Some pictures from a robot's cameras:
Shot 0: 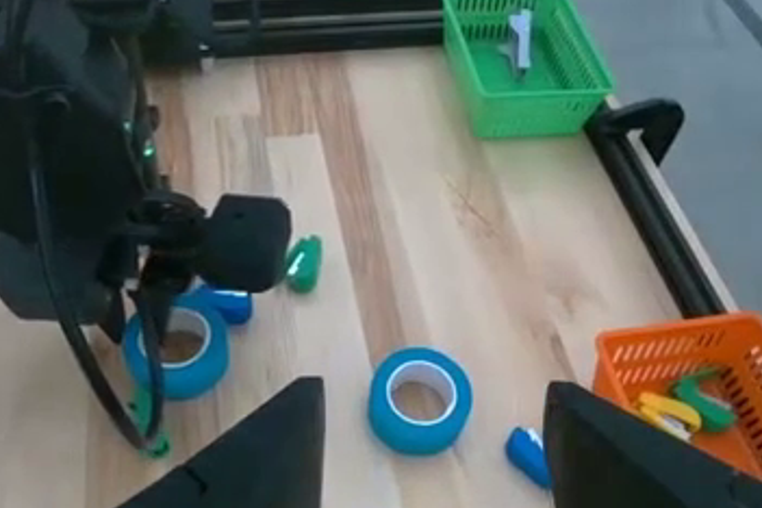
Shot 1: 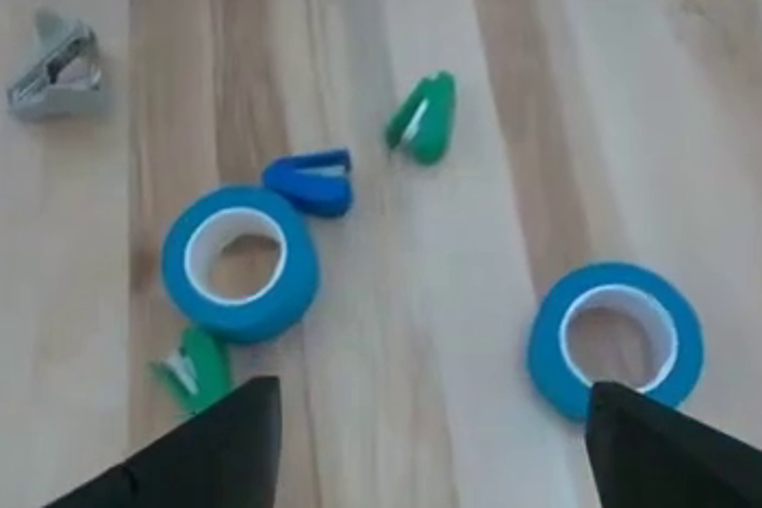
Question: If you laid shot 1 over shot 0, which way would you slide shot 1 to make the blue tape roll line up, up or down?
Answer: down

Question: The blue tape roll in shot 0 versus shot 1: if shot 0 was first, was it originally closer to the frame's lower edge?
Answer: yes

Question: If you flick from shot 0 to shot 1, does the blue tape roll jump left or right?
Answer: left

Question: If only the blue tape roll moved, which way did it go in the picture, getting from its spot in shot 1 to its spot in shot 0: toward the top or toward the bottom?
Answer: toward the bottom

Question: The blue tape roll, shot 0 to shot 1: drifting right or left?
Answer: left

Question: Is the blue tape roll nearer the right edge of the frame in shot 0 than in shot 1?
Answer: yes

